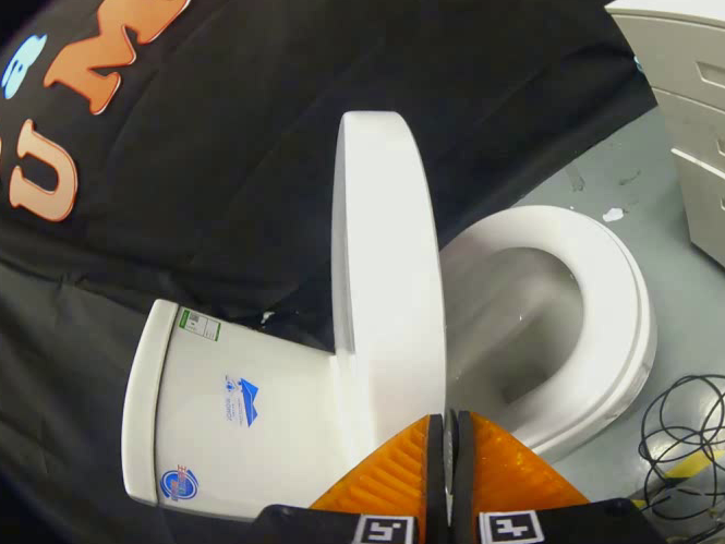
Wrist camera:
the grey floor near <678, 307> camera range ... 49 cm
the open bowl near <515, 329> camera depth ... 52 cm
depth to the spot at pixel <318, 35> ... 62 cm
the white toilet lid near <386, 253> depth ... 14 cm
